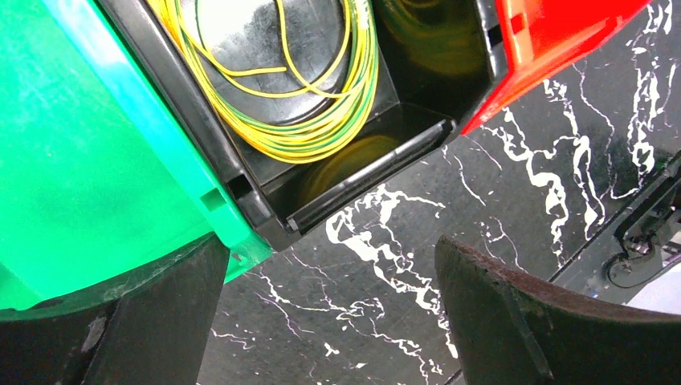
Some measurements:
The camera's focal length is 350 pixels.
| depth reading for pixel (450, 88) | 16.4 cm |
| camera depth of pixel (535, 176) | 27.8 cm |
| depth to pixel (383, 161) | 16.3 cm |
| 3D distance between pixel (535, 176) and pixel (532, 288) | 22.7 cm |
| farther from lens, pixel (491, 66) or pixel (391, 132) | pixel (391, 132) |
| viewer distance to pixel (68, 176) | 15.9 cm |
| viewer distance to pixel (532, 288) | 8.5 cm |
